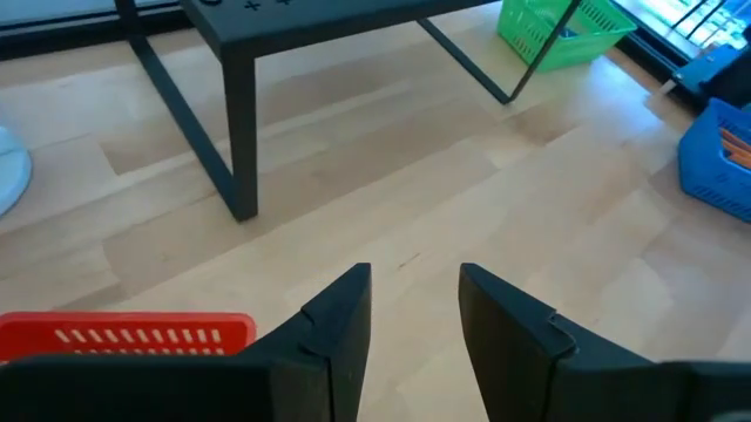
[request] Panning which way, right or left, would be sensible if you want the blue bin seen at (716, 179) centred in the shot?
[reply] Right.
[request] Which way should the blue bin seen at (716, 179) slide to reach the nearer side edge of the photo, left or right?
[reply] Right.
